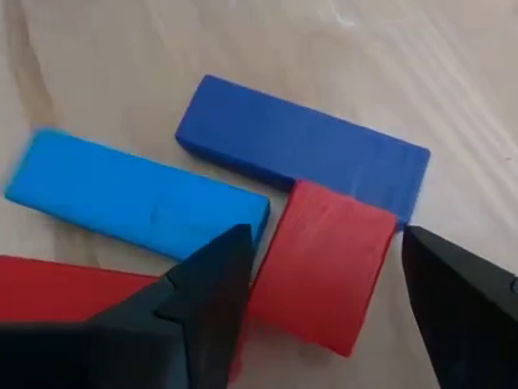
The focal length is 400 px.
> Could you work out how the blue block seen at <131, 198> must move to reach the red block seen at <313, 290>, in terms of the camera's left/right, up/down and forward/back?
0.049 m right, then 0.021 m down, then 0.014 m back.
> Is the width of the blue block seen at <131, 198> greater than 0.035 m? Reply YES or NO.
NO.
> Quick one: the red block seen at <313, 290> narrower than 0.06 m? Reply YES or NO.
YES.
